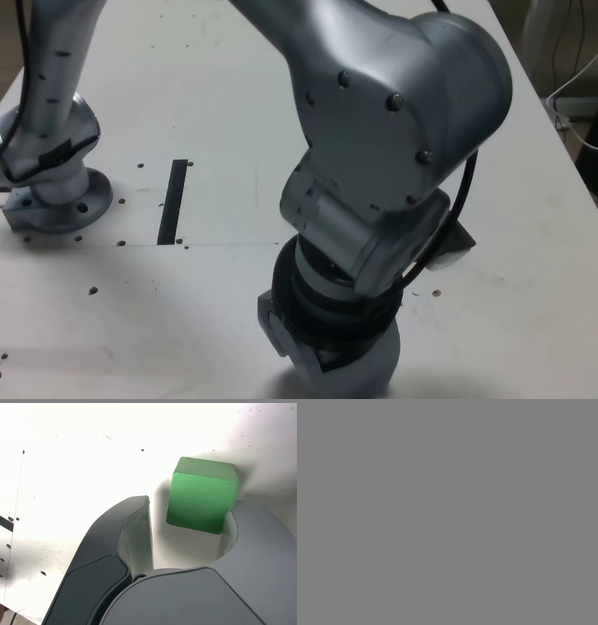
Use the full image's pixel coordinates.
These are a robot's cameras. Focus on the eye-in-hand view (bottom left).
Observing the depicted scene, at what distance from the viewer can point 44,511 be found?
0.720 ft

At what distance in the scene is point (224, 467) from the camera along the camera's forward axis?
0.404ft

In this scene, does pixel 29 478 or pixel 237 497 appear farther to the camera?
pixel 29 478

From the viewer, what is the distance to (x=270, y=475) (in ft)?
0.44

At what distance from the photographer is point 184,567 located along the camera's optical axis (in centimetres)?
20.4

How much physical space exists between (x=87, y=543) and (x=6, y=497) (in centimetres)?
21.0

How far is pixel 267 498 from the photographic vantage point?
143 mm

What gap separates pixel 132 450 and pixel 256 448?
94 millimetres

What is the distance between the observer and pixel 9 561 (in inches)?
12.03

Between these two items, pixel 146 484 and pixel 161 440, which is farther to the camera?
pixel 146 484

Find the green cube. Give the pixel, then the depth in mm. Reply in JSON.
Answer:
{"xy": [202, 494], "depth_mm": 104}

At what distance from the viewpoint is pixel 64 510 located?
21.0 cm

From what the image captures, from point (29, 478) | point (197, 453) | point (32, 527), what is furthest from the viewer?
point (32, 527)

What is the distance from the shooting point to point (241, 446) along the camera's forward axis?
0.13 m

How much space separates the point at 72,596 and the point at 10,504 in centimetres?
22.9

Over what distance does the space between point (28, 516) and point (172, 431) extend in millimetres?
207

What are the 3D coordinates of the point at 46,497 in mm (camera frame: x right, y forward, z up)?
(-115, 207, 20)

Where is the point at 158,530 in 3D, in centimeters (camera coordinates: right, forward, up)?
(1.2, 18.8, -1.6)
